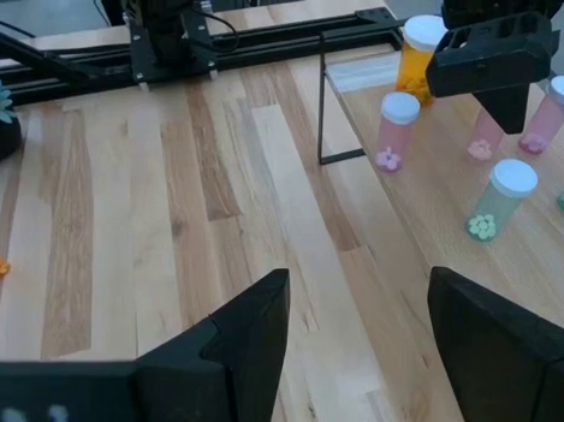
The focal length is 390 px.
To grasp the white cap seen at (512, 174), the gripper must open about 2.7 centimeters.
